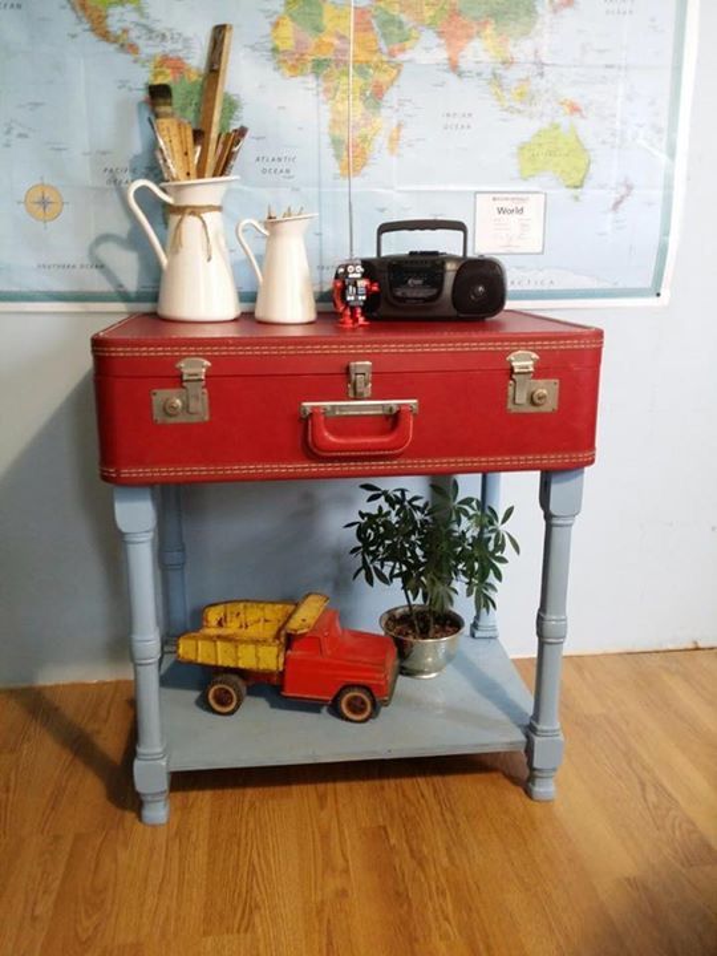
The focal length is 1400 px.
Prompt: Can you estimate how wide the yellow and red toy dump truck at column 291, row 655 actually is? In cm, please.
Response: roughly 13.3 cm

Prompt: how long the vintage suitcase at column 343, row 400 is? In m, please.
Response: roughly 0.603 m

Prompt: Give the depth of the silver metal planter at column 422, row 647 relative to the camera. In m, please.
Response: roughly 1.999 m

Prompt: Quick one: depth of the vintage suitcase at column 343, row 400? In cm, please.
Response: roughly 170.3 cm

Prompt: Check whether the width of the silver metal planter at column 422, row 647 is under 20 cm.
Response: yes

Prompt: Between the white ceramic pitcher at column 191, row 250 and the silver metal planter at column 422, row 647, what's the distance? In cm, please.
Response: roughly 64.7 cm

